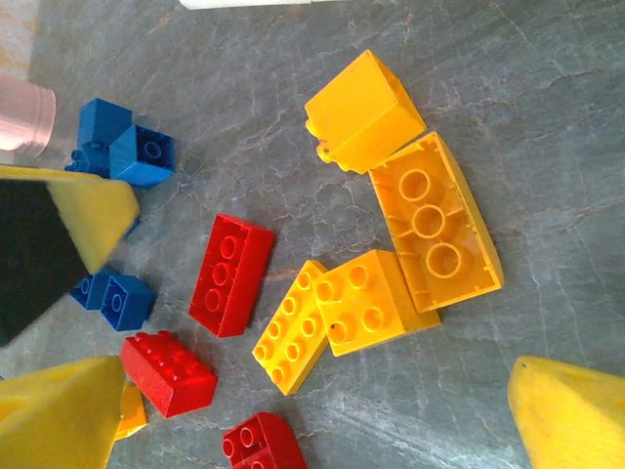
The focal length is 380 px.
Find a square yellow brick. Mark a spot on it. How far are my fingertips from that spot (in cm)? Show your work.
Where the fingertips would meet: at (317, 375), depth ≈ 9.3 cm
Square yellow brick: at (363, 297), depth ≈ 14.1 cm
Forward = object depth − fingertip depth = 14.1 − 9.3 = 4.8 cm
Right of the fingertips ≈ 1.7 cm
Down from the fingertips ≈ -1.1 cm
Total distance = √(forward² + right² + down²) = √(4.8² + 1.7² + (-1.1)²) = 5.2 cm
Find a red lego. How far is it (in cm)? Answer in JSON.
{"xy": [168, 373], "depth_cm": 22.5}
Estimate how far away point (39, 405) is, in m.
0.067
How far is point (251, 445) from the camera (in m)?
0.186
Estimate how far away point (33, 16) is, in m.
0.635
